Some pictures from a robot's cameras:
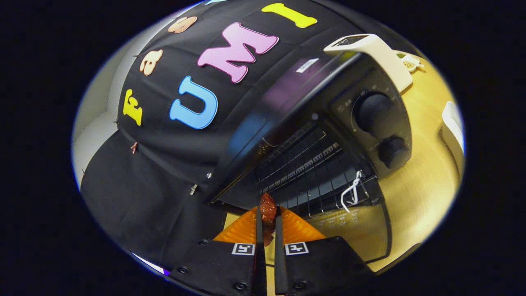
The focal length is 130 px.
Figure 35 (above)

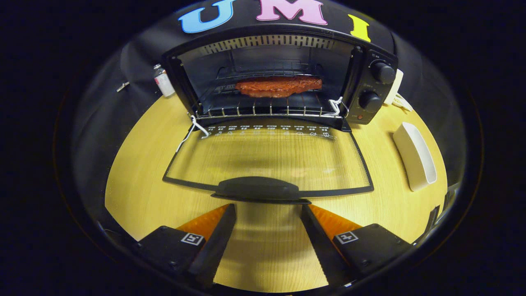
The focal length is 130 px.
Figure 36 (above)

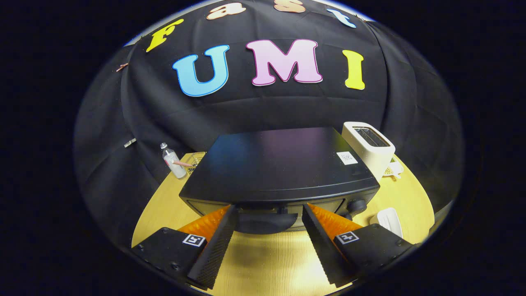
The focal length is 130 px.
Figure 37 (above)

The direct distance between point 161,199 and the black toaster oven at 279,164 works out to 54.0 cm.
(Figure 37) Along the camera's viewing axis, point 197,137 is 75.3 cm out.
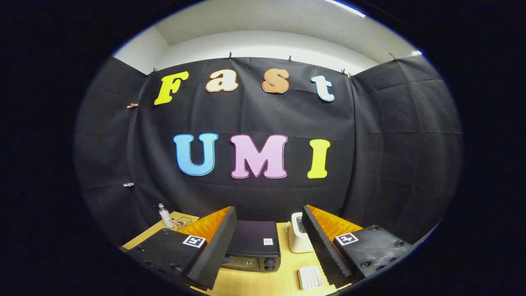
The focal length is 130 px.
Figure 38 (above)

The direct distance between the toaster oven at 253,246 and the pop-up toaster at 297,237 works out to 18.4 cm.
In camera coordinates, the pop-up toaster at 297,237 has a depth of 40.5 cm.
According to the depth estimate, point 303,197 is 88.4 cm from the camera.
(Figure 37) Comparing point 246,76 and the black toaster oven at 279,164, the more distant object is point 246,76.
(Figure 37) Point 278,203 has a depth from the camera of 14.3 cm.
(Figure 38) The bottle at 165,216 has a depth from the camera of 51.7 cm.
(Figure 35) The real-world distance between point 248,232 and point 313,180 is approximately 22.1 cm.
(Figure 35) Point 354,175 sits 19.7 cm from the camera.
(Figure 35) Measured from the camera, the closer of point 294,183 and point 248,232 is point 248,232.
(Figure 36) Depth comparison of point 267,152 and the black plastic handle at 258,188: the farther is point 267,152.
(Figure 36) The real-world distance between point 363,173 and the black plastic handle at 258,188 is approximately 14.8 cm.
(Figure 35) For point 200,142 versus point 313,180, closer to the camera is point 313,180.
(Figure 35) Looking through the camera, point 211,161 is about 88.7 cm away.
